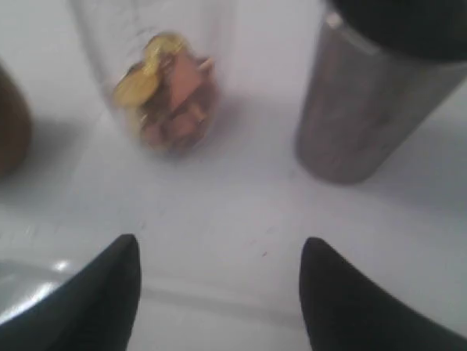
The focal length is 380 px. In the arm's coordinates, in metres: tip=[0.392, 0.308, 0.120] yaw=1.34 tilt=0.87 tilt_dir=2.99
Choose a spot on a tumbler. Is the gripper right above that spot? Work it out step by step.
Tumbler: pixel (373, 102)
Going straight down, the gripper lands at: (234, 331)
Error right in the picture: about 0.073 m
Error up in the picture: about 0.094 m
Picture right, in the arm's axes = (cos(yaw), sin(yaw)) = (cos(1.34), sin(1.34)) = (0.229, 0.973)
Picture up, in the arm's axes = (-sin(yaw), cos(yaw)) = (-0.973, 0.229)
Move = error right * picture right + error up * picture up = 0.073 * (0.229, 0.973) + 0.094 * (-0.973, 0.229) = (-0.075, 0.093) m
Goal = tip + move = (0.392, 0.308) + (-0.075, 0.093) = (0.317, 0.401) m
Distance to move = sqrt((-0.075)^2 + 0.093^2) = 0.119 m
Lined up (within 0.02 m)? 0.119 >= 0.02, so no
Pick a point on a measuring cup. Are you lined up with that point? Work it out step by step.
Measuring cup: pixel (162, 87)
Going straight down, the gripper lands at: (234, 331)
Error right in the picture: about -0.038 m
Error up in the picture: about 0.127 m
Picture right, in the arm's axes = (cos(yaw), sin(yaw)) = (cos(1.34), sin(1.34)) = (0.229, 0.973)
Picture up, in the arm's axes = (-sin(yaw), cos(yaw)) = (-0.973, 0.229)
Move = error right * picture right + error up * picture up = -0.038 * (0.229, 0.973) + 0.127 * (-0.973, 0.229) = (-0.132, -0.008) m
Goal = tip + move = (0.392, 0.308) + (-0.132, -0.008) = (0.260, 0.300) m
Distance to move = sqrt((-0.132)^2 + (-0.008)^2) = 0.132 m
Lined up (within 0.02 m)? 0.132 >= 0.02, so no
